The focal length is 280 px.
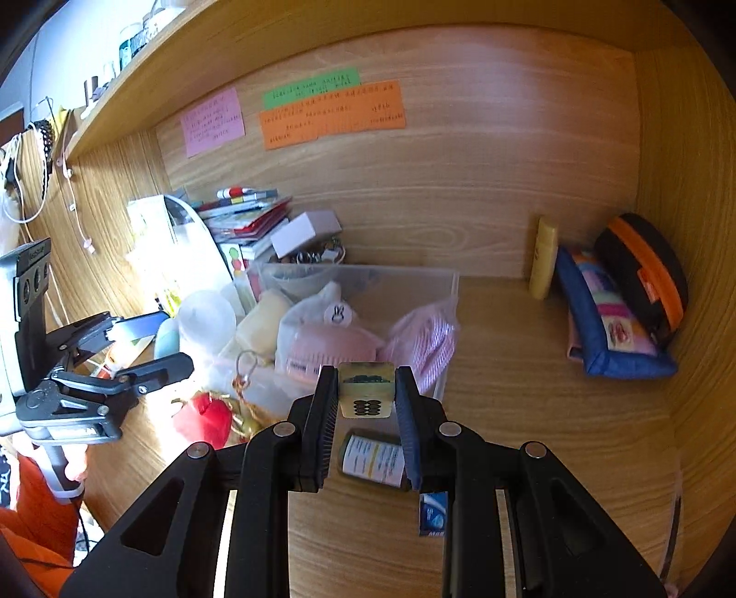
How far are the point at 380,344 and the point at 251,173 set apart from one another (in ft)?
1.194

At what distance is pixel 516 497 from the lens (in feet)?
0.177

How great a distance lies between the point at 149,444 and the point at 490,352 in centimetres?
39.3

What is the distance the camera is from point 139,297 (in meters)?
0.408

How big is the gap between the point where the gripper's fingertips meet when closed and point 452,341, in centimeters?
7.8

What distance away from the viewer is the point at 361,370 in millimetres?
120

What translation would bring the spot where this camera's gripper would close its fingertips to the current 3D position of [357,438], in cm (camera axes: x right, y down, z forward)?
(-0.5, 5.5, 5.3)

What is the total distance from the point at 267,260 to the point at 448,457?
361 mm

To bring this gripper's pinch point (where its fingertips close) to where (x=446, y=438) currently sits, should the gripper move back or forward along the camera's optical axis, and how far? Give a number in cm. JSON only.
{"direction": "back", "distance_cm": 5.9}

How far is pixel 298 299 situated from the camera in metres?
0.373

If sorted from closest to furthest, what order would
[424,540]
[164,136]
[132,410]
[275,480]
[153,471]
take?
[275,480], [424,540], [153,471], [132,410], [164,136]

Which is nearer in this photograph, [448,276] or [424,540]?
[424,540]

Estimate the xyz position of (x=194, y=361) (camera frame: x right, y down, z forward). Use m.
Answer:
(-0.167, 0.055, 0.243)

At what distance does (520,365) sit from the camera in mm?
251

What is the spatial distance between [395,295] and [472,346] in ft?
0.330

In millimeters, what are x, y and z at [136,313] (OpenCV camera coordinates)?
(-420, 12, 406)

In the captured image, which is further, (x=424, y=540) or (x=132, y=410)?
(x=132, y=410)

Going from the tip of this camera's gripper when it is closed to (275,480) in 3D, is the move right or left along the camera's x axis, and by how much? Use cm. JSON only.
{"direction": "left", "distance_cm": 2.1}

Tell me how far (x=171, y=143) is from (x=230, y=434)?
51.2 cm

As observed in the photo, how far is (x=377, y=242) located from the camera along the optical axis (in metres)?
0.404

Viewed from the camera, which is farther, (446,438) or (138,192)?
(138,192)

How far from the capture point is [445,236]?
365 millimetres

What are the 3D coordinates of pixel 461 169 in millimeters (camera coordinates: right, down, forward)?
(121, -168, 305)

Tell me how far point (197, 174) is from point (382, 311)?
41.8cm

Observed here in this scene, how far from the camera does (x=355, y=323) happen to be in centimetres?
20.6

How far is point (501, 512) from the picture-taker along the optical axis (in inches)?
5.65

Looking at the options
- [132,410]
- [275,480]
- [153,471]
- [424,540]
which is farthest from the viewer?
[132,410]
